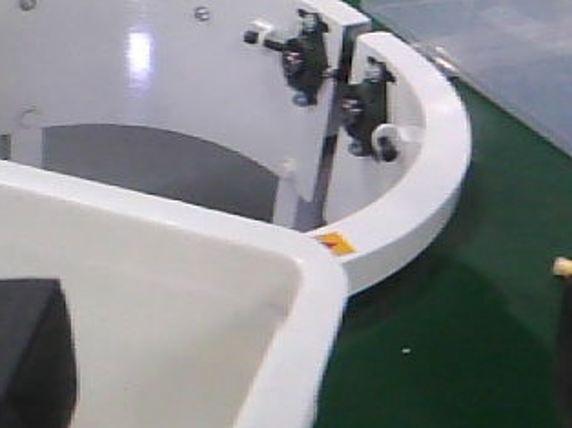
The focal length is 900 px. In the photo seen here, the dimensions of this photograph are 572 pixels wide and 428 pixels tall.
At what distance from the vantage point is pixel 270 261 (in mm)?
294

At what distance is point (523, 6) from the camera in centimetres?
84.7

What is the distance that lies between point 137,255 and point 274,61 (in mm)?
762

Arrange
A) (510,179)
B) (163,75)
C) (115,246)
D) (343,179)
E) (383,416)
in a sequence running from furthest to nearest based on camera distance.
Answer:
(163,75)
(343,179)
(510,179)
(383,416)
(115,246)

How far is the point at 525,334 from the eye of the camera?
631mm

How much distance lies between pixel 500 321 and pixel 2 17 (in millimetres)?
690

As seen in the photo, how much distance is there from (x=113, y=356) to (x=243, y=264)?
0.066 meters

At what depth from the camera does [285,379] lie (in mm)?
250

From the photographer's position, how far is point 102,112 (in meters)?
1.154

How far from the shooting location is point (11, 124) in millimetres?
1126

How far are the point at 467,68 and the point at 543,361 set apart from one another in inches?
16.79

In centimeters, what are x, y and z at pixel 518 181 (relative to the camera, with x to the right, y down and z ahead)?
(20.5, -2.9, 80.0)

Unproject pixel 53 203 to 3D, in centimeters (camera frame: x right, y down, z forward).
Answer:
(-7.8, -0.4, 30.6)

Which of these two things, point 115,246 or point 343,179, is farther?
point 343,179

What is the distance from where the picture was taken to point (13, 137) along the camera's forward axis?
1138 millimetres

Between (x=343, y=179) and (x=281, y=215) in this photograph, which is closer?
(x=343, y=179)

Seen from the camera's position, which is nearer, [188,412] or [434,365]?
[188,412]

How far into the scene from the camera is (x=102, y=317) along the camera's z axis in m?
0.323

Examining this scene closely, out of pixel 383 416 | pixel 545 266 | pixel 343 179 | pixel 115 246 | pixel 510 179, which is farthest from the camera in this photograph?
pixel 343 179

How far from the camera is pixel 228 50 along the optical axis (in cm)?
108.1

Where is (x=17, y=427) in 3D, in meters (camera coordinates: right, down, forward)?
(-0.028, 0.022, 0.100)

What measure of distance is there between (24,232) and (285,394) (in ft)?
0.393

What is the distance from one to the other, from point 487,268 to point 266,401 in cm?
47.1
